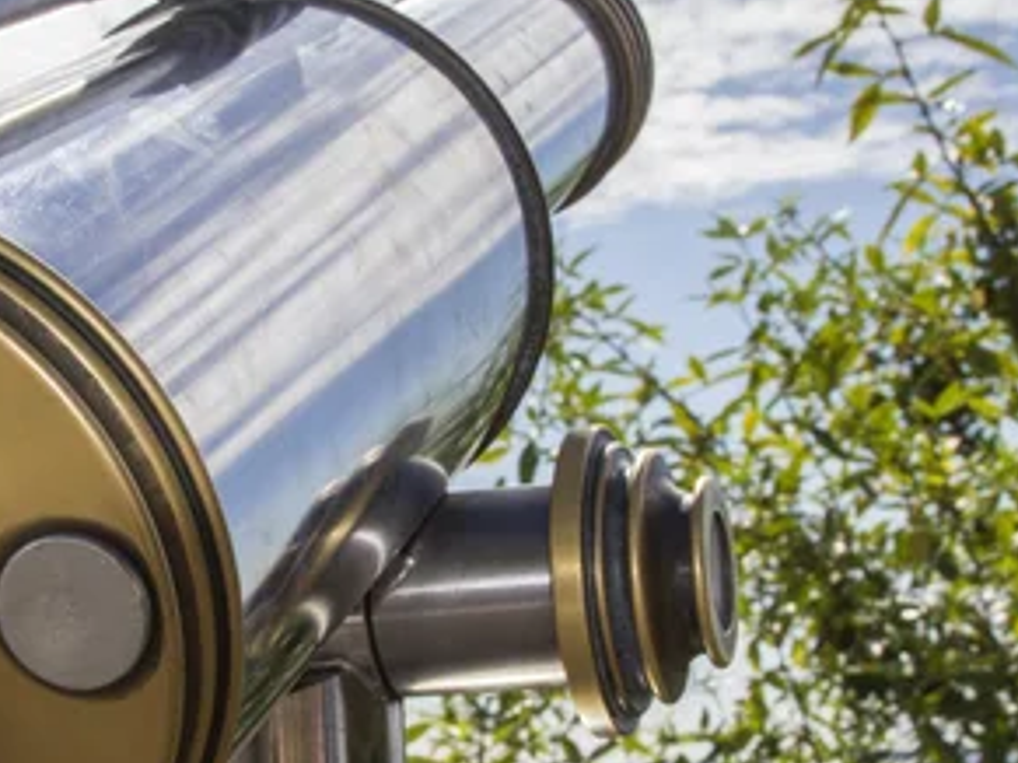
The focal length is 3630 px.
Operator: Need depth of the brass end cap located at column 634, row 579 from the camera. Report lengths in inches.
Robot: The depth is 50.0 inches.
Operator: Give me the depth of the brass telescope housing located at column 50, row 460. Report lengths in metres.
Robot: I'd estimate 0.976 metres.
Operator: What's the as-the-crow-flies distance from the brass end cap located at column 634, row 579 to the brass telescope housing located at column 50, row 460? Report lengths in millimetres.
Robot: That's roughly 348 millimetres.
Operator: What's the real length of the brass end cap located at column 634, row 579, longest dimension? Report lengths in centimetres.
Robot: Best guess, 10.3 centimetres.
